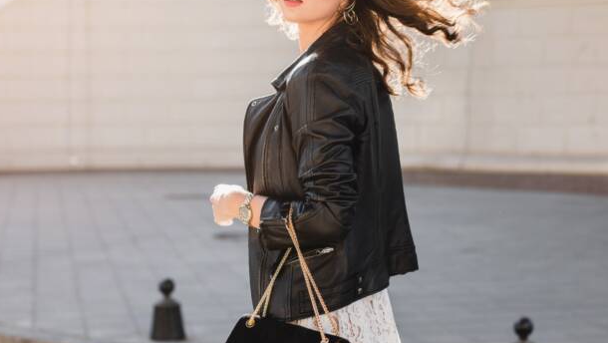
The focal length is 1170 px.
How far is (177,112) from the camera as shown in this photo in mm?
20379

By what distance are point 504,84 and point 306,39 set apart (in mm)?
14013

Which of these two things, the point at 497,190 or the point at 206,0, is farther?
the point at 206,0

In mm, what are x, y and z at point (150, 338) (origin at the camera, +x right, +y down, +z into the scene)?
(-936, 1015, 7129)

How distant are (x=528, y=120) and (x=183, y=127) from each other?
6543mm

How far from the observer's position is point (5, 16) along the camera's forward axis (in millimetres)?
19876

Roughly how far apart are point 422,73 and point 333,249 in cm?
1515

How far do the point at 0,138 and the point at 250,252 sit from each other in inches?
693

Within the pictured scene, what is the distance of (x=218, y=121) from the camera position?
67.1ft

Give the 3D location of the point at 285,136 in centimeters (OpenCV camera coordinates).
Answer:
(-5, -9, 295)

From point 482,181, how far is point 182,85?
603 cm

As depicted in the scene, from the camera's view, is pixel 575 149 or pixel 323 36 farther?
pixel 575 149

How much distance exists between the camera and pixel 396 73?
317 cm

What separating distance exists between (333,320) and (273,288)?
0.59 feet

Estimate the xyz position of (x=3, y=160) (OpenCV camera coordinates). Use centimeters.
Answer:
(-509, -19, 1994)

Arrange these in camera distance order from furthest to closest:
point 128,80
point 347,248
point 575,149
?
point 128,80
point 575,149
point 347,248

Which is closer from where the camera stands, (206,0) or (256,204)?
(256,204)

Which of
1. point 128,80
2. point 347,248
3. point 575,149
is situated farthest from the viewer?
point 128,80

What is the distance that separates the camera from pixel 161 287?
7.01 metres

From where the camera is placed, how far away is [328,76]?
2894 mm

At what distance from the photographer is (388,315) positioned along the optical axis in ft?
10.3

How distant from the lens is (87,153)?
2027 cm

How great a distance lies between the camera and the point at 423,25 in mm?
3221
